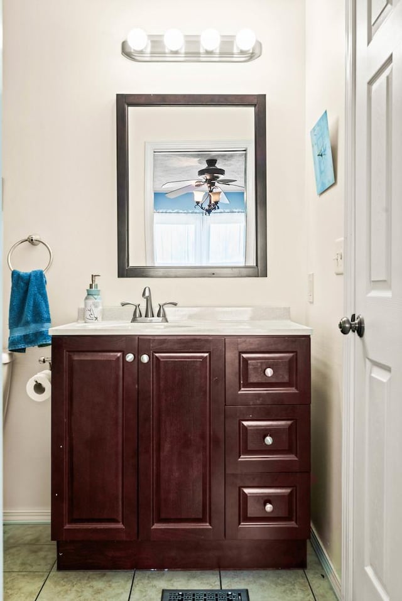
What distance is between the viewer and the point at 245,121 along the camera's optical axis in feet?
7.36

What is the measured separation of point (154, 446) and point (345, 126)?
126cm

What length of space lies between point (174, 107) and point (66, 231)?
757 mm

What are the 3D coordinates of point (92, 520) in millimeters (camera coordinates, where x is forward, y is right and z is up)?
(1764, -390, -795)

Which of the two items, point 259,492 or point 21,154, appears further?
point 21,154

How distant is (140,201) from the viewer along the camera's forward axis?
2242 millimetres

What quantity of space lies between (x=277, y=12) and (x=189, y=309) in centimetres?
142

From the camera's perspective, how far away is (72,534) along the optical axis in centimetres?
176

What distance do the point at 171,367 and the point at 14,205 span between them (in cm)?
112

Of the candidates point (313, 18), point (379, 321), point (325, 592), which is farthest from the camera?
point (313, 18)

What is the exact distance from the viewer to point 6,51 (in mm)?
2227

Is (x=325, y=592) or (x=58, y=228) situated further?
(x=58, y=228)

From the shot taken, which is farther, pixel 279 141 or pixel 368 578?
pixel 279 141

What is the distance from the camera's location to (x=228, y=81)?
2.25 meters

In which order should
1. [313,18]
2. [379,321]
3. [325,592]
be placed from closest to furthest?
[379,321] < [325,592] < [313,18]

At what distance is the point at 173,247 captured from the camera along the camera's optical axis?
88.2 inches

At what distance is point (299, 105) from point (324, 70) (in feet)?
1.21

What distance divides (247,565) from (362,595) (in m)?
0.52

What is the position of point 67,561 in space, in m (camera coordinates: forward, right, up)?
(1.80, -0.49, -0.96)

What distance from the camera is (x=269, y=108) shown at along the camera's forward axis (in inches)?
88.7

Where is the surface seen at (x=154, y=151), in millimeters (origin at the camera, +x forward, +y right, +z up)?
(2242, -214, 682)

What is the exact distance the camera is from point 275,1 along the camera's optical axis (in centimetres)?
224

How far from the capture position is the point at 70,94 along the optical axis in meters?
2.24
